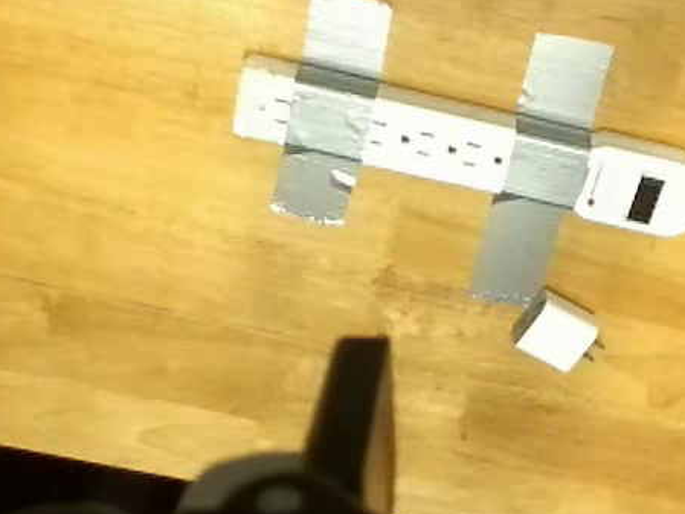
The surface at (351, 215) and the surface at (376, 55): distance? In cm, please. Answer in a sentence.
Answer:
The surface at (351, 215) and the surface at (376, 55) are 10.9 centimeters apart.
Check: the surface at (351, 215) nearer than 57 centimeters to camera?
Answer:
No.
Between the surface at (463, 131) and the surface at (505, 261), what's the distance? In cm, please. Answer in a sentence.
Answer:
The surface at (463, 131) and the surface at (505, 261) are 10.1 centimeters apart.
Measure the surface at (325, 154) to the surface at (659, 173), straight line. In cm, please. Answer in a sentence.
Answer:
As the crow flies, the surface at (325, 154) to the surface at (659, 173) is 20.8 centimeters.
please estimate depth for the surface at (505, 261)
In cm, please. Answer in a sentence.
Answer:
Seen from the camera, the surface at (505, 261) lies at a depth of 74.1 centimeters.
Can you tell if the surface at (463, 131) is more than 200 centimeters away from the camera?
Answer:
No.
distance from camera to the surface at (376, 55)? In cm, please. Answer in a sentence.
Answer:
From where the picture was taken, the surface at (376, 55) is about 69.3 centimeters away.
Please tell me the depth of the surface at (659, 173) as seen from the camera. In cm, please. Answer in a sentence.
Answer:
The surface at (659, 173) lies at roughly 67.5 centimeters from the camera.
